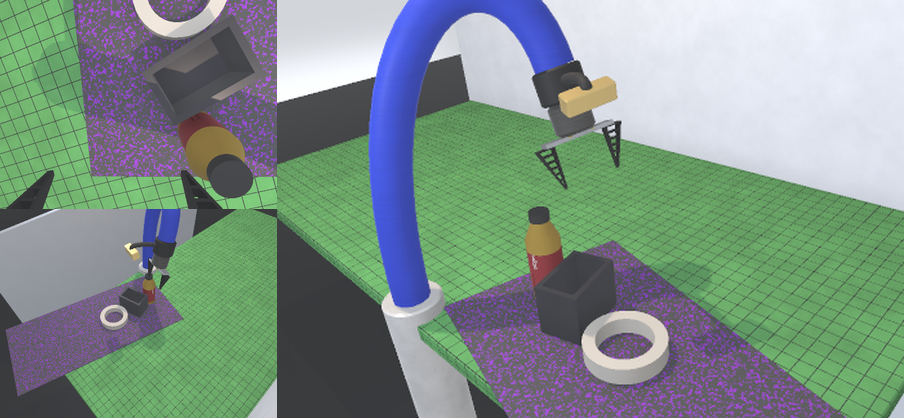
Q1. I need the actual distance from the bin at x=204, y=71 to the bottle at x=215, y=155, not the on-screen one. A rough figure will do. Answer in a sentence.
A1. It's about 139 millimetres.

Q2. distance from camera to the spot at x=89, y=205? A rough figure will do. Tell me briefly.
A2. Close to 339 millimetres.

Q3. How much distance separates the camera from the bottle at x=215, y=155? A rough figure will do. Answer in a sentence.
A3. Its depth is about 179 millimetres.

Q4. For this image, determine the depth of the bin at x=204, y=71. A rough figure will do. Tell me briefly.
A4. Somewhere near 287 millimetres.

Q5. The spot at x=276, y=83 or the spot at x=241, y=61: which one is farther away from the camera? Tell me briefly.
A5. Probably the spot at x=276, y=83.

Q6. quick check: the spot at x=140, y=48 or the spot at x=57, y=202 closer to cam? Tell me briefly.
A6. Looks like the spot at x=140, y=48.

